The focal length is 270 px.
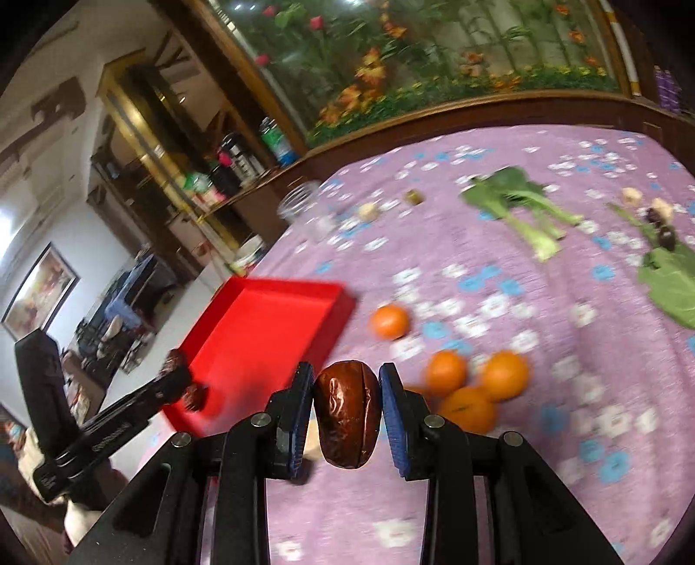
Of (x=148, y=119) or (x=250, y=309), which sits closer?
(x=250, y=309)

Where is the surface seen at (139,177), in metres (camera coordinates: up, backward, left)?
(1.975, -3.007, 3.285)

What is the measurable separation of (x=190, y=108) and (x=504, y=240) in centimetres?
243.9

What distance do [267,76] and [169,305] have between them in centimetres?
338.5

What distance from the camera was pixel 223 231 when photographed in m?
1.996

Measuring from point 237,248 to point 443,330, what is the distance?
217.9 centimetres

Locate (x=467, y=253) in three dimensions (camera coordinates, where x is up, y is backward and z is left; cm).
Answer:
(4.9, -26.1, -13.2)

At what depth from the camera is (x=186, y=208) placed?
1819 mm

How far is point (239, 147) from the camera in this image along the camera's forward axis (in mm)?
1530

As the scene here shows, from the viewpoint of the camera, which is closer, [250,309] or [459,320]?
[459,320]

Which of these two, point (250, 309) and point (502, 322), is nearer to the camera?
point (502, 322)

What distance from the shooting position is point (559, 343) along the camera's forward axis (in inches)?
5.93

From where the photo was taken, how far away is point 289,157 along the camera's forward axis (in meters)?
1.341

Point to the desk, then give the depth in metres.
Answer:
(500, 270), 0.224 metres

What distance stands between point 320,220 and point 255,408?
29.6cm

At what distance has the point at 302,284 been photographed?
31.3cm

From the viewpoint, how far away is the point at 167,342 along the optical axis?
2521mm

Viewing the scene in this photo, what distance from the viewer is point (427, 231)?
1.047ft
